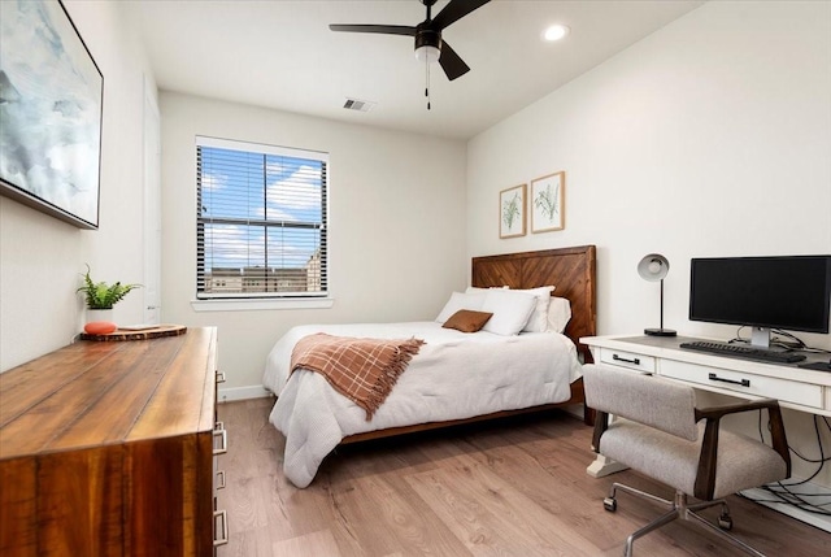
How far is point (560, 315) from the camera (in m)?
3.500
